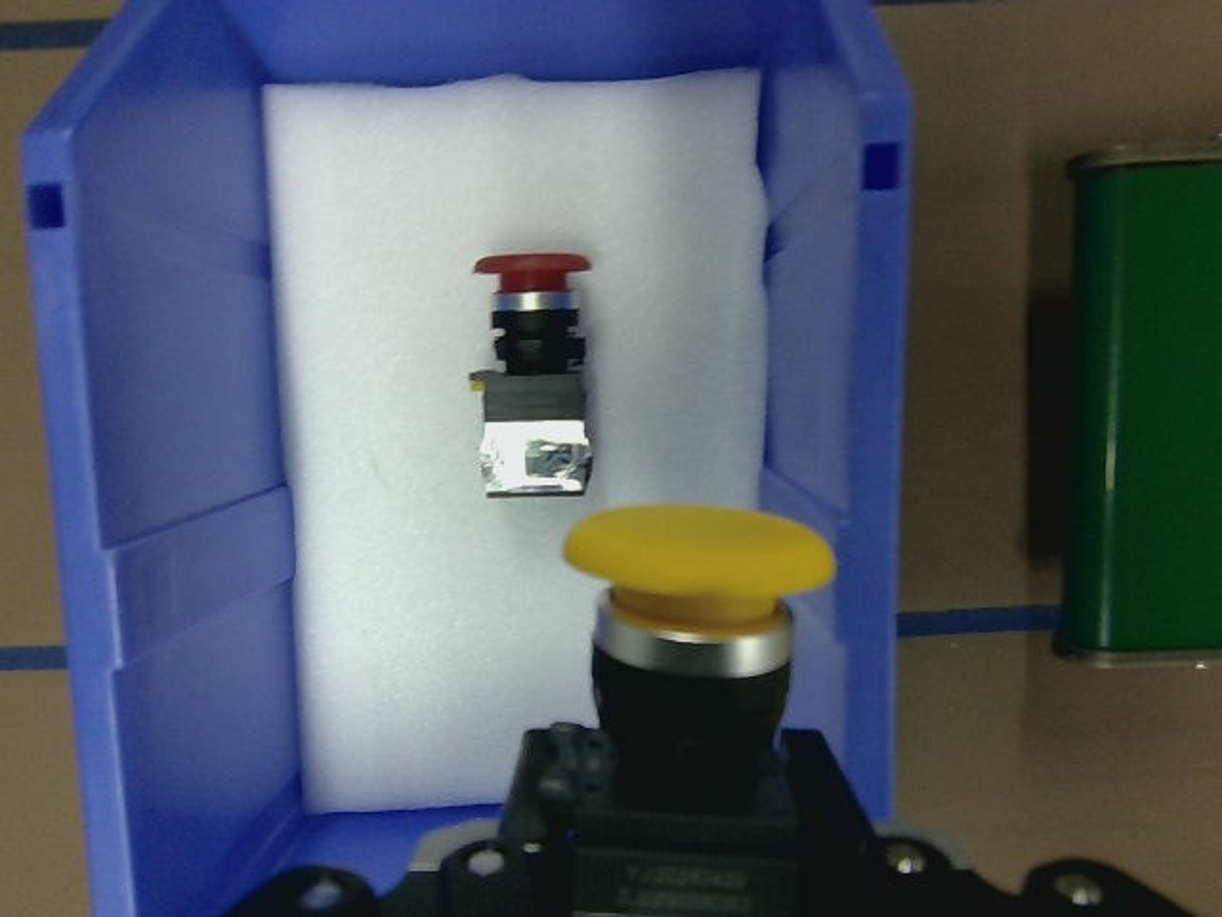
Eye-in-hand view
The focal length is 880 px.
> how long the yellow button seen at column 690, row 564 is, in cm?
roughly 4.4 centimetres
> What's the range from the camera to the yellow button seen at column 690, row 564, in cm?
roughly 13.7 centimetres
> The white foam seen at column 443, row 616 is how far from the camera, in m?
roughly 0.321 metres
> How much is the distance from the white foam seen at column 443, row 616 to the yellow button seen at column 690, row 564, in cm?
roughly 20.3 centimetres
